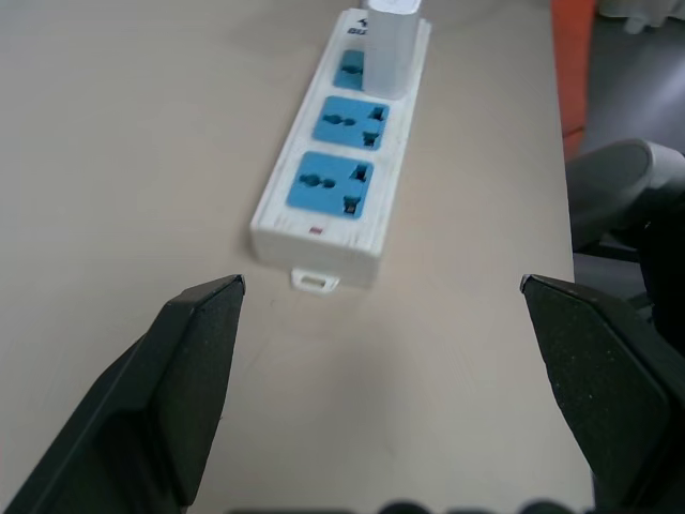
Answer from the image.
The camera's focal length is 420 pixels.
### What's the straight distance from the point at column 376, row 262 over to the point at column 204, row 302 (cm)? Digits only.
10.6

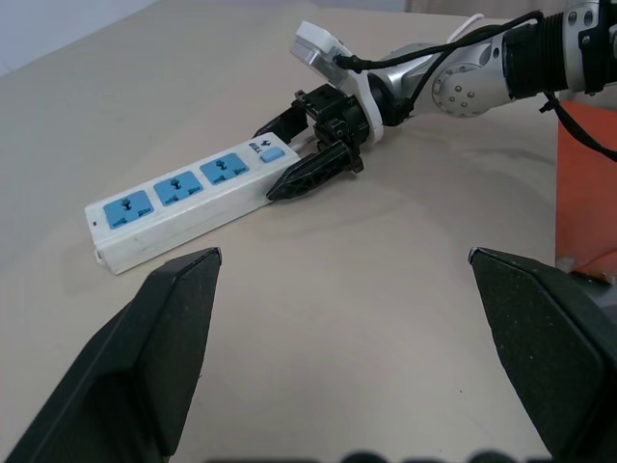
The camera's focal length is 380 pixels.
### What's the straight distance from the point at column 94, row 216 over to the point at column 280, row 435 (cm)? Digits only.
20.9

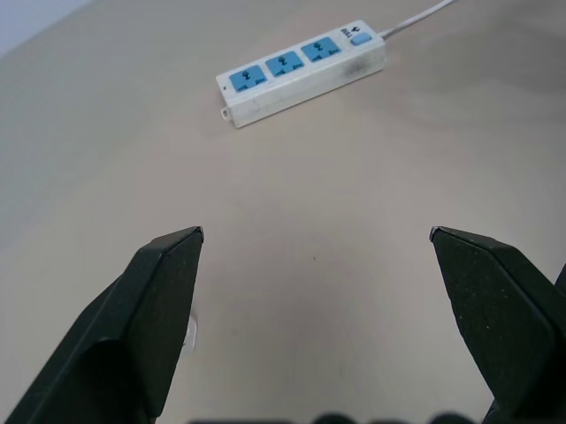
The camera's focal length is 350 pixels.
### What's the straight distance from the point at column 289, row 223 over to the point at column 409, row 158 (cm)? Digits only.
11.7

